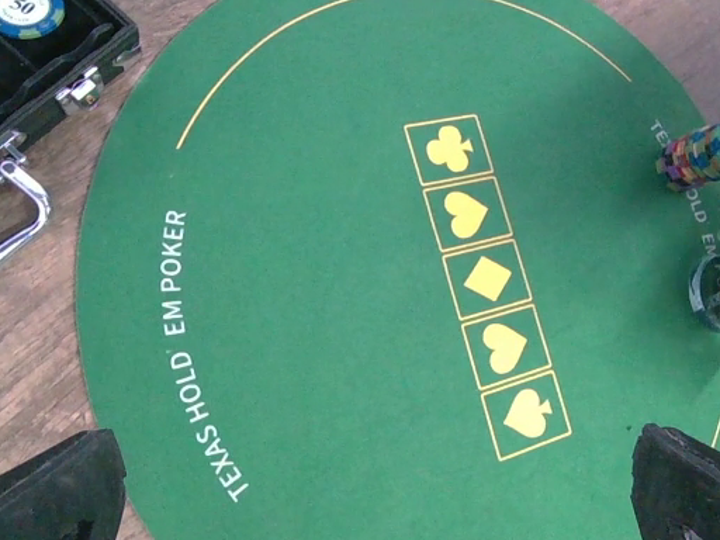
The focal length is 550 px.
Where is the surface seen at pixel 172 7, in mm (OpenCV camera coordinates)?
(-117, -164, 343)

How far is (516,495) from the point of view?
0.342m

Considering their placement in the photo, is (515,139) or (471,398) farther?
(515,139)

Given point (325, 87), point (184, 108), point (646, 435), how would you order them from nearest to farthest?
point (646, 435)
point (184, 108)
point (325, 87)

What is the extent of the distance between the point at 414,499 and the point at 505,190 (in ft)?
0.683

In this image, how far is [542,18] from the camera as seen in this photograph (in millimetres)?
409

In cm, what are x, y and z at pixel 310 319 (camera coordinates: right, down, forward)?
(-2.9, 3.0, 32.9)

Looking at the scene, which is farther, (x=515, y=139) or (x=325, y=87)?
(x=515, y=139)

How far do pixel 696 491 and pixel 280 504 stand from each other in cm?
26.9

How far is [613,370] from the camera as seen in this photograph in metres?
0.374

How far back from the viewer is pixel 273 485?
308 millimetres

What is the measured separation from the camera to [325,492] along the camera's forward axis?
31.5 centimetres

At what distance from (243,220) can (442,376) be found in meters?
0.154

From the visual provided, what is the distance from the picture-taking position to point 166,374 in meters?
0.303

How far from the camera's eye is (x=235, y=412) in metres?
0.309

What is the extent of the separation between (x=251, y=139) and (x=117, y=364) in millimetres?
151

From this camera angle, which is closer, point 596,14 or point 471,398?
point 471,398

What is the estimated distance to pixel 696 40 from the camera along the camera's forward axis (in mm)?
448

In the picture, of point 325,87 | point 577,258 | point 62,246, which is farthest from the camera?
point 577,258

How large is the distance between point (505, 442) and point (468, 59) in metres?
0.262

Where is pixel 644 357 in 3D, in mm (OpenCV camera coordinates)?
(201, 62, 382)

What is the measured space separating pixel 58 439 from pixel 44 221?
0.375 ft

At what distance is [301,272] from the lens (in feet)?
1.090
